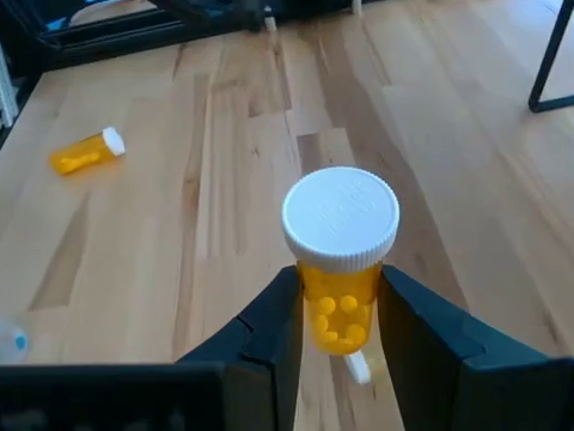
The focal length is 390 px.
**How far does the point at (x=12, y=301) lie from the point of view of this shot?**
~0.296 m.

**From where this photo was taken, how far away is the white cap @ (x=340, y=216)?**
~0.086 m.

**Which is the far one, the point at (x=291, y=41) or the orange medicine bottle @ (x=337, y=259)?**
The point at (x=291, y=41).

